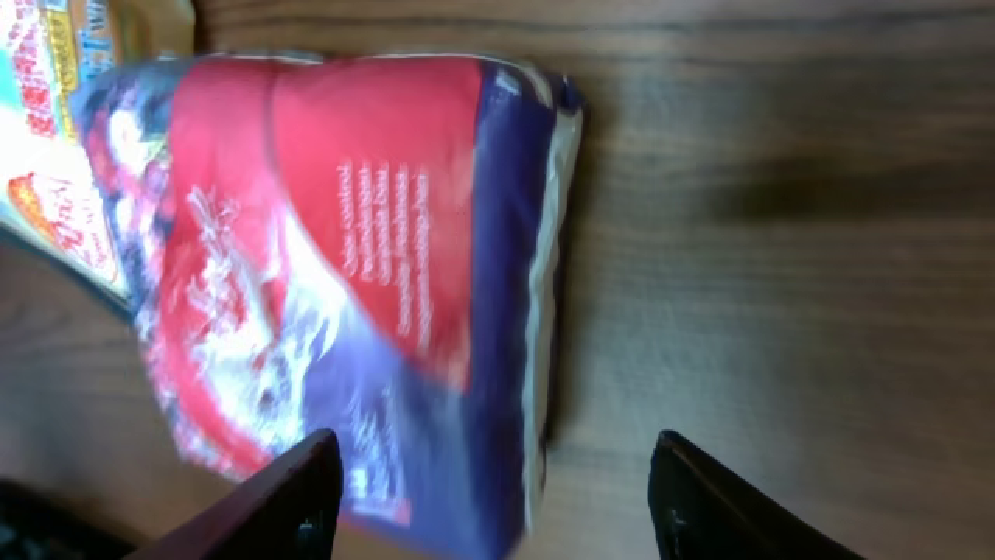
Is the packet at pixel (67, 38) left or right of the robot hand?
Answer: left
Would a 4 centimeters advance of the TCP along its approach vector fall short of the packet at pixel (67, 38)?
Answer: yep
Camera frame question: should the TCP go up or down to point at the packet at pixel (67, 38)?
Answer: up
